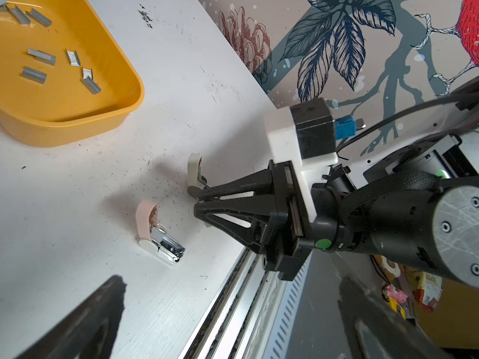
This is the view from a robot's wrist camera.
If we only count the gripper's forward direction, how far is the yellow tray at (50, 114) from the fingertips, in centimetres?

21.8 centimetres

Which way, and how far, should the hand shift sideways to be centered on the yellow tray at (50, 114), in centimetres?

23.0 centimetres left

